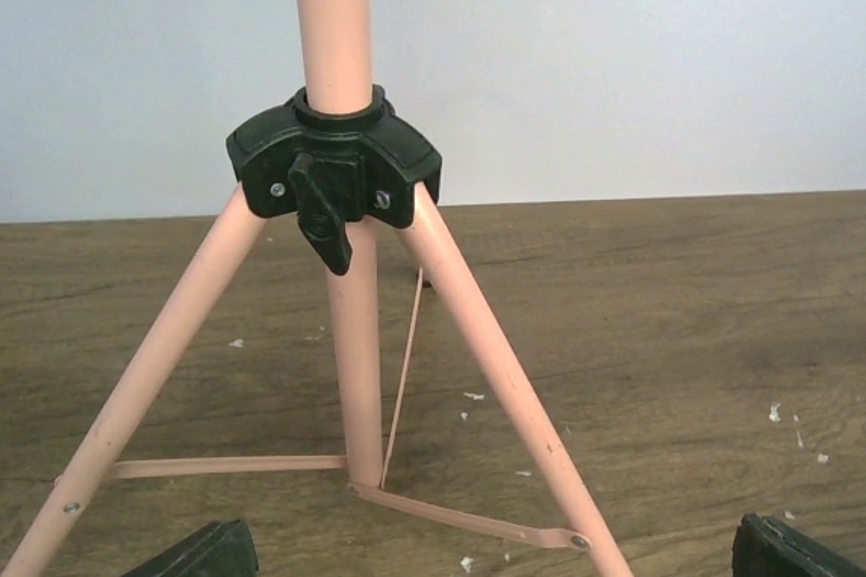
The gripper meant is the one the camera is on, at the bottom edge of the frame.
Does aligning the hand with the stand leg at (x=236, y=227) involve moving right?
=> no
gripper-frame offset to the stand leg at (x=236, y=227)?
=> 7.7 cm to the left; 2.7 cm up; 10.4 cm forward
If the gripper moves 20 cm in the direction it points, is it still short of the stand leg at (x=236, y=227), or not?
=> no
